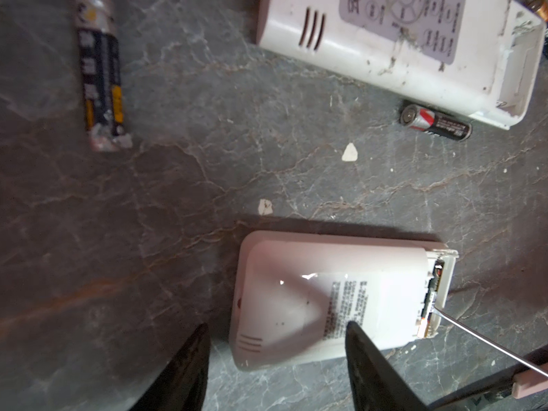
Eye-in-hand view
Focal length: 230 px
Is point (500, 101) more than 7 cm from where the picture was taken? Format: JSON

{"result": true}

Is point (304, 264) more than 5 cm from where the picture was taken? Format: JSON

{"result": true}

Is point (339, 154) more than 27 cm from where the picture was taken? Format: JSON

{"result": false}

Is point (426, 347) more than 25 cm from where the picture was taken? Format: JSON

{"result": false}

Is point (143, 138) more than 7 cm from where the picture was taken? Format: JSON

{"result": true}

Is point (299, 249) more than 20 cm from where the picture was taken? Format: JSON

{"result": false}

